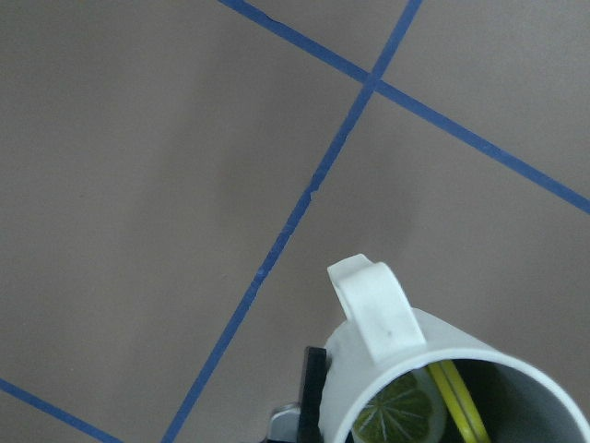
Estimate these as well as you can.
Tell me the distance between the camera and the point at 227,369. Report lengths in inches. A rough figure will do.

15 in

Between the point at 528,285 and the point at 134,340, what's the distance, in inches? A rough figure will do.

14 in

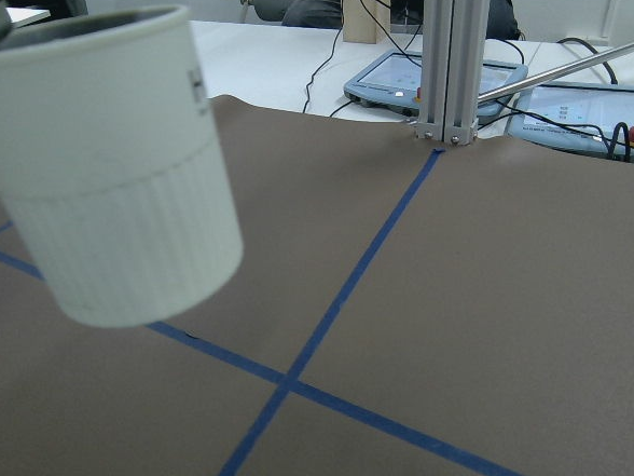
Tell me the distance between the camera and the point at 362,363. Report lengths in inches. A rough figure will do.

15 in

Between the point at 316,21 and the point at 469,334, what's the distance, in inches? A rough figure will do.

49 in

